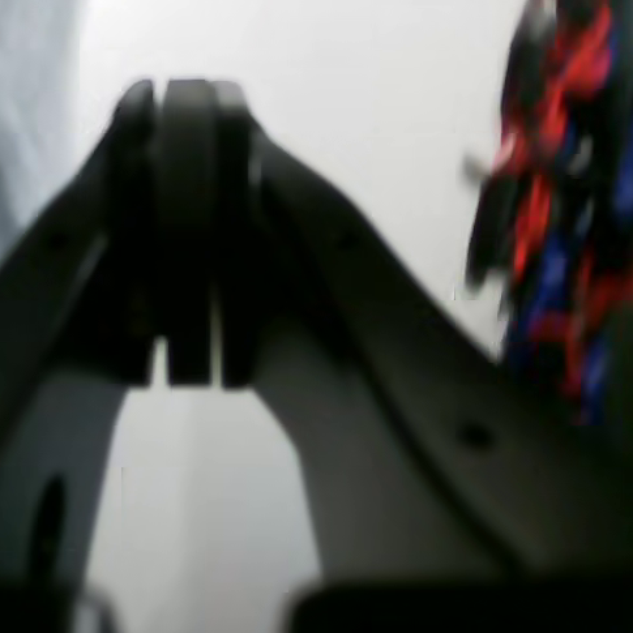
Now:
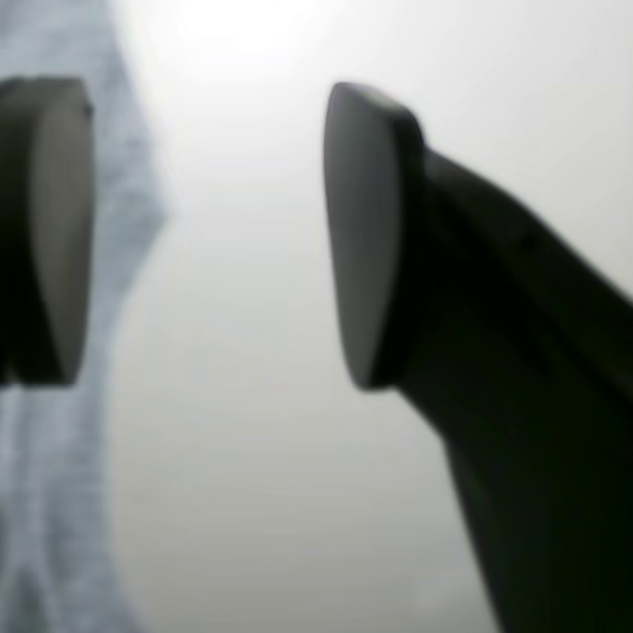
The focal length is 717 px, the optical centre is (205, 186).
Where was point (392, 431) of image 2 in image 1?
[269, 426]
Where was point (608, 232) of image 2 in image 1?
[428, 229]
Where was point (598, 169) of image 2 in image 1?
[425, 170]
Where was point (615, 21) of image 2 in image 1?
[445, 35]
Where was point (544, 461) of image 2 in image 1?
on the gripper
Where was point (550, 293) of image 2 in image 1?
on the gripper
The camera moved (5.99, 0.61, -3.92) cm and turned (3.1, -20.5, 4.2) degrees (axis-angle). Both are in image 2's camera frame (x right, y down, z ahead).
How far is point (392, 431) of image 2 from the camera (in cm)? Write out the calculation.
In image 1: (269, 426)
Lens distortion: small
With the camera's turn undone = (269, 426) rotated by (-3.1, 20.5, -4.2) degrees = (575, 483)
Parallax in x = 575 - 392 = 183 px
Pixels from centre = 575 - 205 = 370 px
Depth = (focal length × move right - pixels from centre × move ahead) / parallax = (717 × 5.99 - 370 × (-3.92)) / 183 = (4294.83 - (-1450.4)) / 183 = 5745.23 / 183 = 31.4 cm
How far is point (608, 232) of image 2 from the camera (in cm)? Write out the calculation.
In image 1: (428, 229)
Lens distortion: small
With the camera's turn undone = (428, 229) rotated by (-3.1, 20.5, -4.2) degrees = (768, 251)
Parallax in x = 768 - 608 = 160 px
Pixels from centre = 768 - 205 = 563 px
Depth = (focal length × move right - pixels from centre × move ahead) / parallax = (717 × 5.99 - 563 × (-3.92)) / 160 = (4294.83 - (-2206.96)) / 160 = 6501.79 / 160 = 40.6 cm
